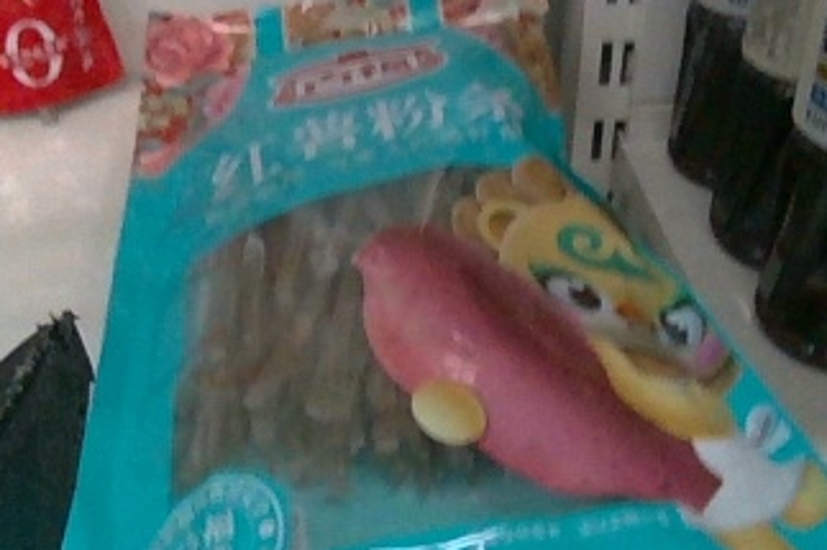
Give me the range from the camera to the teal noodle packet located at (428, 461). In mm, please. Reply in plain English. About 258 mm.
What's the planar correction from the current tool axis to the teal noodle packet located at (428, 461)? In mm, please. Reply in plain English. Move the gripper 3 mm to the left and 132 mm down.
